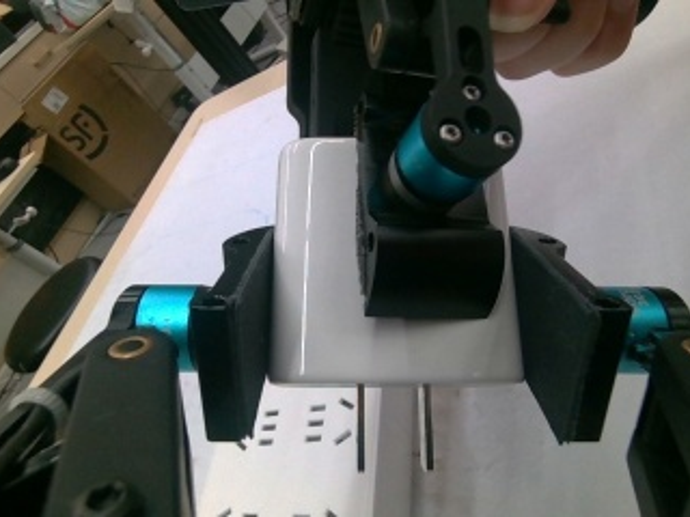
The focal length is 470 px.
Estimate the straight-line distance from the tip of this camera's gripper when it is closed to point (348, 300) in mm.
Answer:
22

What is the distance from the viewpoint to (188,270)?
15.17 inches

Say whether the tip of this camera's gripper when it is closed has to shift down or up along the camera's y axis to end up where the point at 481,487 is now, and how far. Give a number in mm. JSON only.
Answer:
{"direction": "down", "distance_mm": 78}

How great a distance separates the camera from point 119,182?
248.4cm

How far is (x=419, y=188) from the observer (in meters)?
0.08

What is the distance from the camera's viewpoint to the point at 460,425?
0.19m

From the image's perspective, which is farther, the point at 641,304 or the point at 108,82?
the point at 108,82

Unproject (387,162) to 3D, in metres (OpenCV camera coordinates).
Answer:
(0.008, -0.017, 0.085)

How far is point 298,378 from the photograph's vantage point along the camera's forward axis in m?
0.09

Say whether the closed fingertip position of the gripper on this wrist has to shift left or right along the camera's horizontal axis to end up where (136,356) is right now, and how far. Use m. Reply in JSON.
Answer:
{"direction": "left", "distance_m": 0.040}

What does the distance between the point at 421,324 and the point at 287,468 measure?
12.7 cm

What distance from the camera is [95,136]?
2.41 meters

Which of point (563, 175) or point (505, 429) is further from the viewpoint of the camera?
point (563, 175)

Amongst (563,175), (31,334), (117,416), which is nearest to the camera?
(117,416)

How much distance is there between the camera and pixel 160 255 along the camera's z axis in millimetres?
432

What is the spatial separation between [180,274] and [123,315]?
32.3 cm

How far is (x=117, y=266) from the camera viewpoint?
468 mm

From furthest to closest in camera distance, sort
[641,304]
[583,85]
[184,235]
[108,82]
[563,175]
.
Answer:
[108,82] > [184,235] > [583,85] > [563,175] > [641,304]

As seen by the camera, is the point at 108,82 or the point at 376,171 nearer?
the point at 376,171

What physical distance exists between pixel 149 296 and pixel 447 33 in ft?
0.25

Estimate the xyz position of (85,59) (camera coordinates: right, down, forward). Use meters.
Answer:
(-1.345, -1.033, 2.412)

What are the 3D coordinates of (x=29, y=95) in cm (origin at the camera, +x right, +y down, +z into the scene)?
(-151.9, -78.3, 224.1)

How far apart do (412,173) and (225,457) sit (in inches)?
7.07

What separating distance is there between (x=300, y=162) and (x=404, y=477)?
0.452ft

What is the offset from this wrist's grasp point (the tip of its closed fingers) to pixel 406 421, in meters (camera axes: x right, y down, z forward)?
(0.016, 0.061, 0.083)

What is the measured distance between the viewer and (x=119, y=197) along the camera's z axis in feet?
8.27

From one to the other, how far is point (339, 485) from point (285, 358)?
0.346 feet
